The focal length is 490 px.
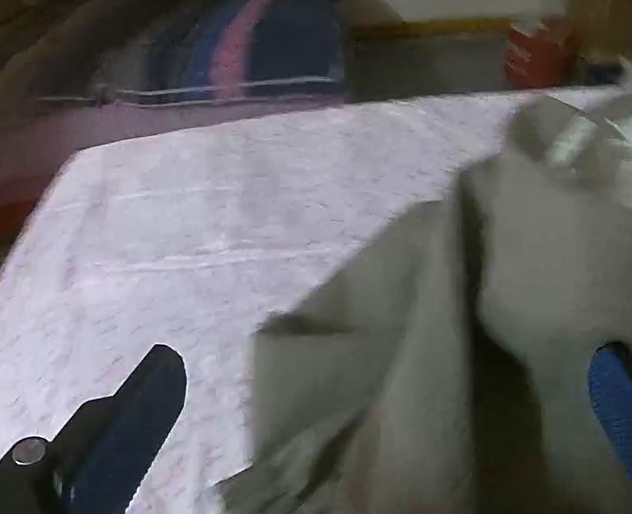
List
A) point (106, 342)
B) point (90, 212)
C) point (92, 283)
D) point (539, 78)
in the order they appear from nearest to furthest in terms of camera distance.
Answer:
point (106, 342) → point (92, 283) → point (90, 212) → point (539, 78)

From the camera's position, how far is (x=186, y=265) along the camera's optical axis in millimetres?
342

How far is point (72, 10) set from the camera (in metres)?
2.019

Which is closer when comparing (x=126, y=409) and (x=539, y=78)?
(x=126, y=409)

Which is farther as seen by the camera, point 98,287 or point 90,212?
point 90,212

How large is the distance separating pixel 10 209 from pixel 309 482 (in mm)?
1605

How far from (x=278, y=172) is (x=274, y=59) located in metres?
0.870

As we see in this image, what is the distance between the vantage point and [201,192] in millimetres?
401

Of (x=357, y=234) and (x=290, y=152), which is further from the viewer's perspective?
(x=290, y=152)

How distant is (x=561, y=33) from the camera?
1.720 meters

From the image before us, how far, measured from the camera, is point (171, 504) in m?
0.219

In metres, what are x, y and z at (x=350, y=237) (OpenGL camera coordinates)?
(0.023, 0.013, -0.337)

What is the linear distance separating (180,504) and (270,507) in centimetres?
4.9

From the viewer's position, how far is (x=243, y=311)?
0.305 meters

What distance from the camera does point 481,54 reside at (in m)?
2.133

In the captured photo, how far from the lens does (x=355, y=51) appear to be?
7.565 feet

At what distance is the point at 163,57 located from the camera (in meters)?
1.212

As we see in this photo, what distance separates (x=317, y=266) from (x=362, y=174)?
101 mm

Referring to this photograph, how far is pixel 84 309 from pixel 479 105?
381mm

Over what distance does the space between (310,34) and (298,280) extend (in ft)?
3.498

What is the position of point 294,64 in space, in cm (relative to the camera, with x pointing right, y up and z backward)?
(-6.0, 47.0, -115.6)

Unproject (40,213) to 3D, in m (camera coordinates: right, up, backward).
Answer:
(-0.267, 0.035, -0.423)

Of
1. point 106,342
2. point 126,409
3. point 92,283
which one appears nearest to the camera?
point 126,409
